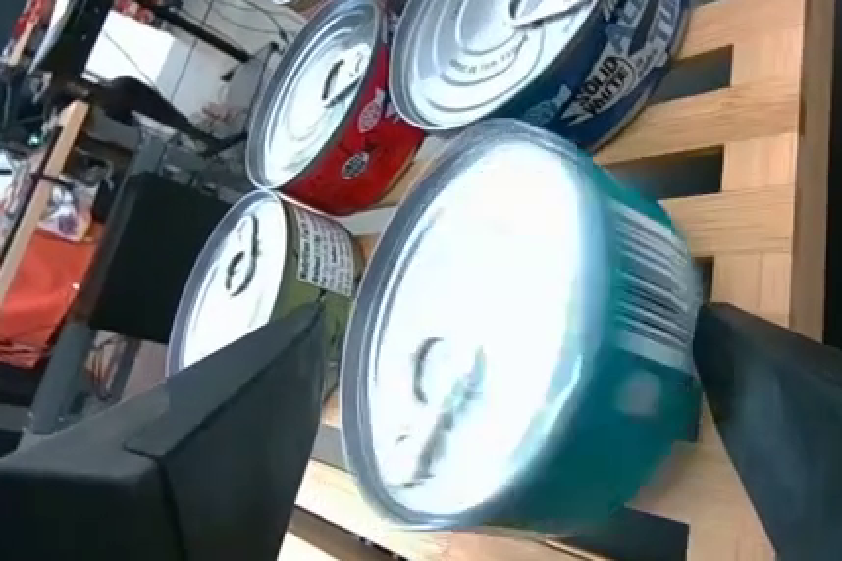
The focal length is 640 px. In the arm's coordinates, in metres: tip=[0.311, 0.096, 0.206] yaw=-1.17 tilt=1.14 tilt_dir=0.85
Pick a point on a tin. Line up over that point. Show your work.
Tin: pixel (523, 395)
Spot straight below the gripper: (530, 335)
Error right in the image ~ -0.003 m
Error up in the image ~ -0.010 m
Image right, in the arm's axes = (cos(yaw), sin(yaw)) = (cos(-1.17), sin(-1.17)) = (0.390, -0.921)
Image up, in the arm's axes = (-sin(yaw), cos(yaw)) = (0.921, 0.390)
Move = error right * image right + error up * image up = -0.003 * (0.390, -0.921) + (-0.010) * (0.921, 0.390) = (-0.010, -0.001) m
Goal = tip + move = (0.311, 0.096) + (-0.010, -0.001) = (0.301, 0.095) m
Length of the move = sqrt((-0.010)**2 + (-0.001)**2) = 0.010 m
Lined up before moving (within 0.02 m)? 0.010 < 0.02, so yes
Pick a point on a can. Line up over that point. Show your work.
Can: pixel (544, 16)
Spot straight below the gripper: (530, 335)
Error right in the image ~ 0.009 m
Error up in the image ~ 0.083 m
Image right, in the arm's axes = (cos(yaw), sin(yaw)) = (cos(-1.17), sin(-1.17)) = (0.390, -0.921)
Image up, in the arm's axes = (-sin(yaw), cos(yaw)) = (0.921, 0.390)
Move = error right * image right + error up * image up = 0.009 * (0.390, -0.921) + 0.083 * (0.921, 0.390) = (0.080, 0.024) m
Goal = tip + move = (0.311, 0.096) + (0.080, 0.024) = (0.391, 0.120) m
Length of the move = sqrt(0.080**2 + 0.024**2) = 0.084 m
Lined up before moving (within 0.02 m)? 0.084 >= 0.02, so no
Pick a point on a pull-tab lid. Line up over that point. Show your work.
Pull-tab lid: pixel (305, 102)
Spot straight below the gripper: (530, 335)
Error right in the image ~ -0.106 m
Error up in the image ~ 0.135 m
Image right, in the arm's axes = (cos(yaw), sin(yaw)) = (cos(-1.17), sin(-1.17)) = (0.390, -0.921)
Image up, in the arm's axes = (-sin(yaw), cos(yaw)) = (0.921, 0.390)
Move = error right * image right + error up * image up = -0.106 * (0.390, -0.921) + 0.135 * (0.921, 0.390) = (0.083, 0.150) m
Goal = tip + move = (0.311, 0.096) + (0.083, 0.150) = (0.394, 0.246) m
Length of the move = sqrt(0.083**2 + 0.150**2) = 0.171 m
Lined up before moving (within 0.02 m)? 0.171 >= 0.02, so no
